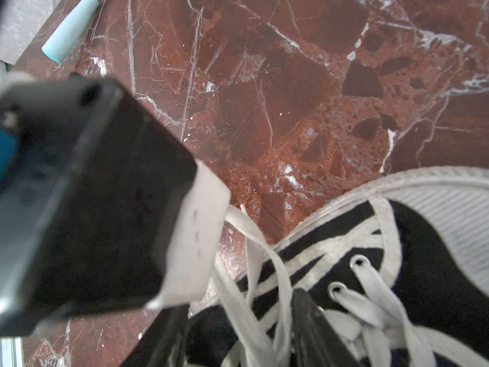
| the light-blue handle located at (72, 30) fingertip range | 0.40 m |
